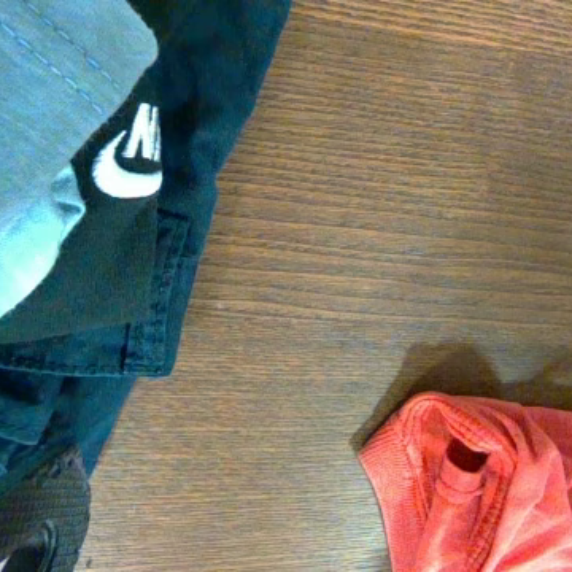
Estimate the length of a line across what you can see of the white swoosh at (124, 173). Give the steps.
Actual size ≈ 1.5 cm
Edge pixels: (102, 150), (145, 196)
Size in pixels = sqrt((145 - 102)^2 + (196 - 150)^2) = 63 px
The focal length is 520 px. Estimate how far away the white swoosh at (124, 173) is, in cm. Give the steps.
Distance = focal length * actual size / size in pixels = 520 * 1.5 / 63 = 12.4 cm
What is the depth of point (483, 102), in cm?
18.8
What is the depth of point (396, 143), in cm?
18.5
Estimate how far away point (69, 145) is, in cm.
9.8
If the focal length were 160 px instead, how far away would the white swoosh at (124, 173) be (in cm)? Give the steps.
Distance = focal length * actual size / size in pixels = 160 * 1.5 / 63 = 3.8 cm
